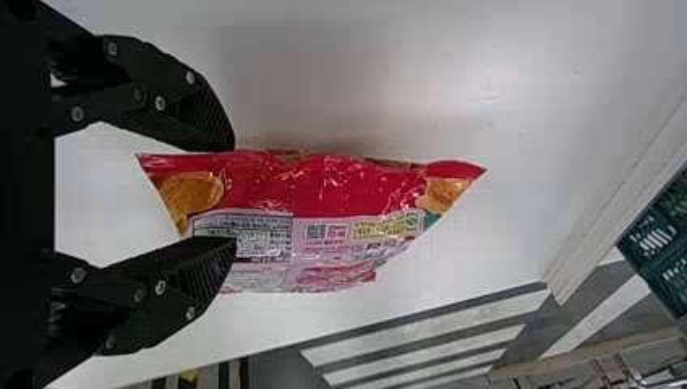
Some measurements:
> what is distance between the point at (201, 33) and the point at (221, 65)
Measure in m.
0.020 metres
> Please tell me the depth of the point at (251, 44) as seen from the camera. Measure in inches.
7.7 inches
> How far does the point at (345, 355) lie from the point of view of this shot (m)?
3.302 metres
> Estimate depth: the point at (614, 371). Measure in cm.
564.7 centimetres
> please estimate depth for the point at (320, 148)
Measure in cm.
26.7 centimetres
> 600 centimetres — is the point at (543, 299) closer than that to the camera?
yes
